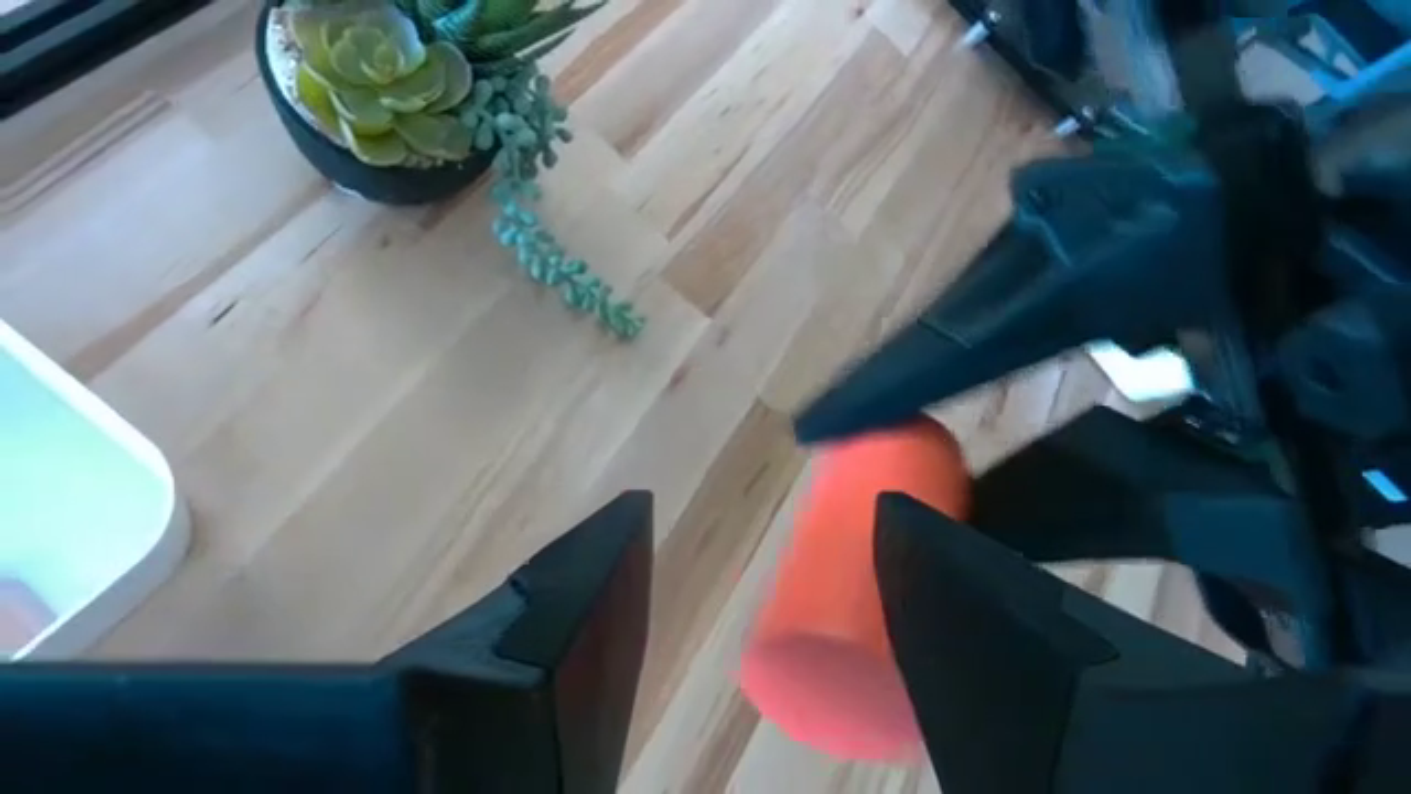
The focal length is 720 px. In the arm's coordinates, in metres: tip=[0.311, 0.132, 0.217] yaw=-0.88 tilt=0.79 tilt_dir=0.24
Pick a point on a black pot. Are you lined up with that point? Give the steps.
Black pot: pixel (389, 186)
Spot straight below the gripper: (519, 610)
Error right in the image ≈ -0.078 m
Error up in the image ≈ 0.167 m
Image right, in the arm's axes = (cos(yaw), sin(yaw)) = (cos(-0.88), sin(-0.88)) = (0.637, -0.771)
Image up, in the arm's axes = (-sin(yaw), cos(yaw)) = (0.771, 0.637)
Move = error right × image right + error up × image up = -0.078 × (0.637, -0.771) + 0.167 × (0.771, 0.637) = (0.079, 0.167) m
Goal = tip + move = (0.311, 0.132) + (0.079, 0.167) = (0.390, 0.299) m
Distance to move = √(0.079² + 0.167²) = 0.185 m
Lined up (within 0.02 m)? 0.185 ≥ 0.02, so no
